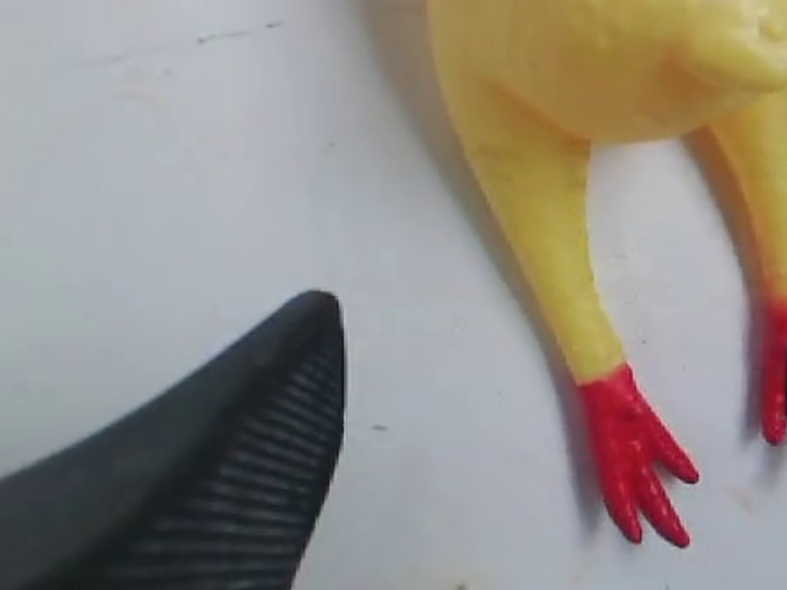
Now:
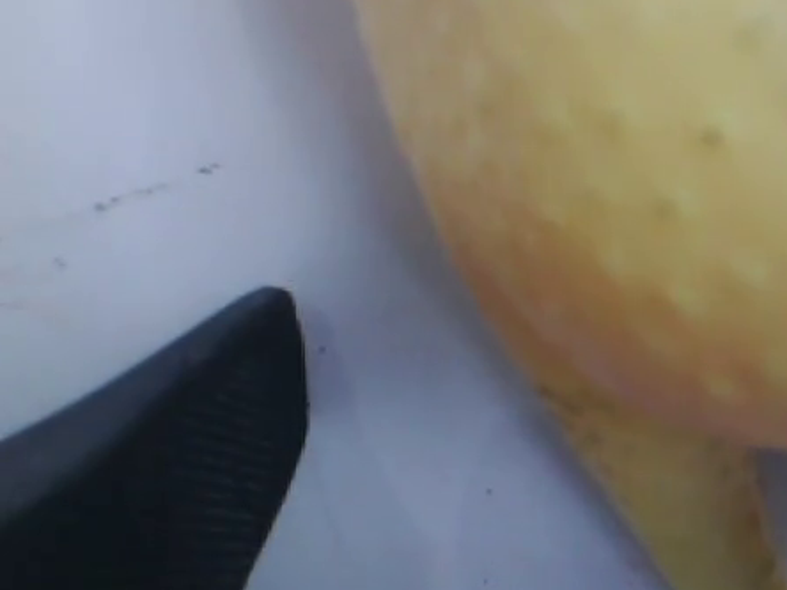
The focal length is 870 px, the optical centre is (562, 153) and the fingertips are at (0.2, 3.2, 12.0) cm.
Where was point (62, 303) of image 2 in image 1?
[166, 97]
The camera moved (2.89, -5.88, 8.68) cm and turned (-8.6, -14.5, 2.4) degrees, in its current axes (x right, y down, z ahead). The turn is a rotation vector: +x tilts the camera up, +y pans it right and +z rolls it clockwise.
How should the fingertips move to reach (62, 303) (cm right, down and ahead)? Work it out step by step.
In image 1: (166, 97)
Lens distortion: small
Without the rotation = (166, 97) rotated by (8.6, 14.5, -2.4) degrees = (400, -16)
Disparity in x = 400 - 62 = 338 px
Pixels from centre = 400 - 562 = -162 px
Depth = (focal length × move right - pixels from centre × move ahead) / disparity = (870 × 2.89 - (-162) × 8.68) / 338 = (2514.3 - (-1406.16)) / 338 = 3920.46 / 338 = 11.6 cm
Right of the camera = (x - centre x) × depth / focal length = (62 - 562) × 11.6 / 870 = -6.7 cm
Down from the camera = (y - centre y) × depth / focal length = (303 - 153) × 11.6 / 870 = 2.0 cm
Offset = (right, down, depth) - fingertips = (-6.7, 2.0, 11.6) - (0.2, 3.2, 12.0) = (-6.9, -1.2, -0.4) cm
Is that point where the fingertips would close? no
